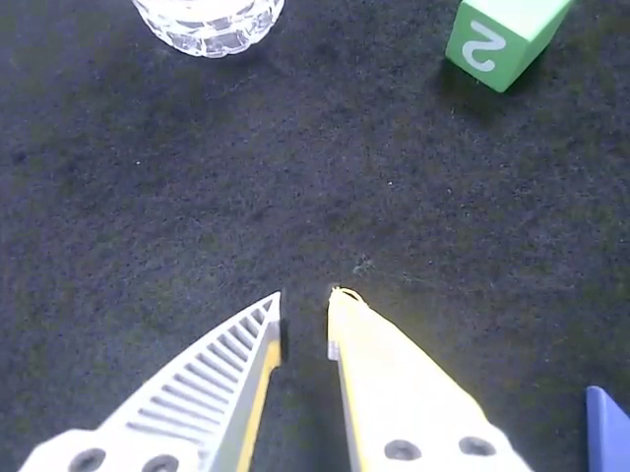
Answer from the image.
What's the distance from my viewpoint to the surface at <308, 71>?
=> The camera is 173 mm from the surface at <308, 71>.
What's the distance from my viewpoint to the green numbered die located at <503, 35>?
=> The camera is 145 mm from the green numbered die located at <503, 35>.
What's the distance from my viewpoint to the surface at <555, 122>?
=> The camera is 162 mm from the surface at <555, 122>.
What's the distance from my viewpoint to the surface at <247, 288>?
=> The camera is 151 mm from the surface at <247, 288>.
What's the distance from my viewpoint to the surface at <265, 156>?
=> The camera is 164 mm from the surface at <265, 156>.
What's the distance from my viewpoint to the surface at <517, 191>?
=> The camera is 156 mm from the surface at <517, 191>.
